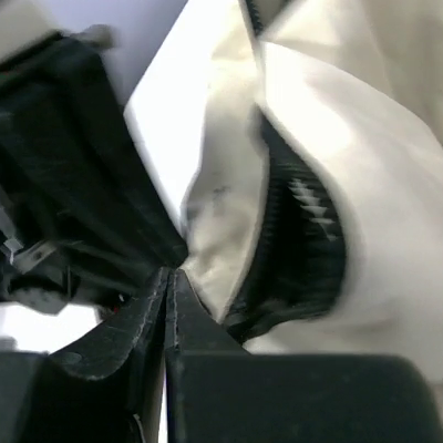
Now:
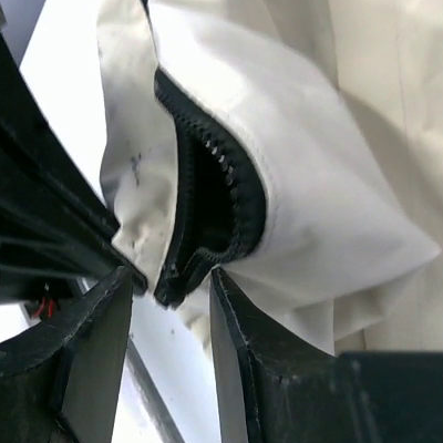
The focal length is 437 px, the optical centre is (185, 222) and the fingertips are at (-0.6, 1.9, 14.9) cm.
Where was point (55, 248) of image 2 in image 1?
[128, 265]
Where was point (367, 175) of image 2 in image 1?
out of view
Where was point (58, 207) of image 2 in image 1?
[132, 227]
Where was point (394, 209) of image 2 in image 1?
out of view
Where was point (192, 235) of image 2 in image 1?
[265, 276]
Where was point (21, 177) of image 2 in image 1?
[103, 194]
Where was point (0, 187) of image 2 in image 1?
[84, 200]
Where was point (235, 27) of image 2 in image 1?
[346, 74]
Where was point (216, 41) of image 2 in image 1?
[325, 87]
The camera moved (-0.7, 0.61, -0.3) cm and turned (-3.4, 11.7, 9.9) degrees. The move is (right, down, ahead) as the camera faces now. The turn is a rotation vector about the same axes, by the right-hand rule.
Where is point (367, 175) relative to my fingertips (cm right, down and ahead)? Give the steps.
Same point in image 1: out of view, so can't triangulate
Depth by eye ≈ 14.1 cm
Right of the camera = (x - centre x) * depth / focal length = (367 - 185) * 14.1 / 437 = 5.9 cm
Down from the camera = (y - centre y) * depth / focal length = (175 - 222) * 14.1 / 437 = -1.5 cm
From the fingertips = (right, down, depth) - fingertips = (5.9, -1.5, 14.1) - (-0.6, 1.9, 14.9) = (6.5, -3.4, -0.8) cm
Between the fingers? no
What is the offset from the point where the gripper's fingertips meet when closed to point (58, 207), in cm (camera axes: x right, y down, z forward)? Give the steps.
Same point in image 1: (132, 227)
Lens distortion: small
With the camera's turn undone = (132, 227) rotated by (3.4, -11.7, -9.9) degrees = (38, 218)
Parallax in x = 38 - 58 = -20 px
Pixels from centre = 38 - 185 = -147 px
Depth = (focal length * move right - pixels from centre * move ahead) / parallax = (437 * (-0.7) - (-147) * (-0.3)) / (-20) = (-305.9 - 44.1) / (-20) = -350 / (-20) = 17.5 cm
Right of the camera = (x - centre x) * depth / focal length = (58 - 185) * 17.5 / 437 = -5.1 cm
Down from the camera = (y - centre y) * depth / focal length = (207 - 222) * 17.5 / 437 = -0.6 cm
From the fingertips = (right, down, depth) - fingertips = (-5.1, -0.6, 17.5) - (-0.6, 1.9, 14.9) = (-4.5, -2.5, 2.6) cm
Between the fingers? no
